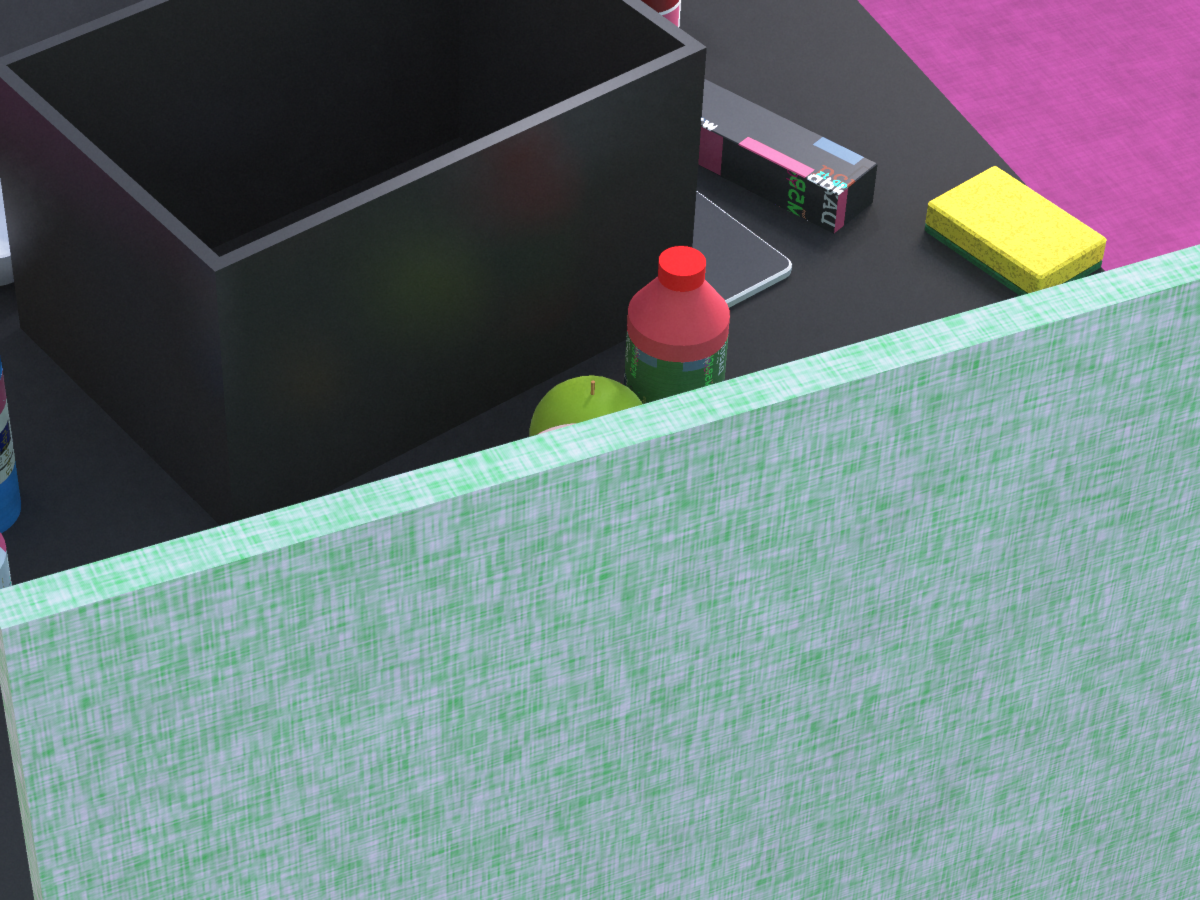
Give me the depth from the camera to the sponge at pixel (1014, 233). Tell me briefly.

6.7 feet or so.

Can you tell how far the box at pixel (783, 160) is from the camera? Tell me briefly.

6.9 feet.

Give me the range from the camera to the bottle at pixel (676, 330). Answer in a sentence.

It's about 6.0 feet away.

